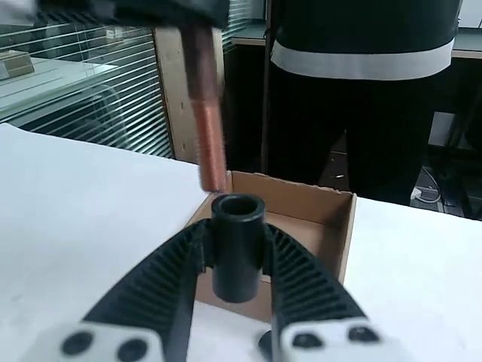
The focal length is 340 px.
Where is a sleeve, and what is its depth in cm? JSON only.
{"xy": [237, 226], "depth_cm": 12.4}
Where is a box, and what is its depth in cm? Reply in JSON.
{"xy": [336, 219], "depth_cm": 40.2}
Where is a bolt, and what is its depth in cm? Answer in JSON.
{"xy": [207, 129], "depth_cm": 11.6}
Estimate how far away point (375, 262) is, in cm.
36.4
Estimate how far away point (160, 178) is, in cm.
50.8
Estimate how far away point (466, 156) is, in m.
1.654
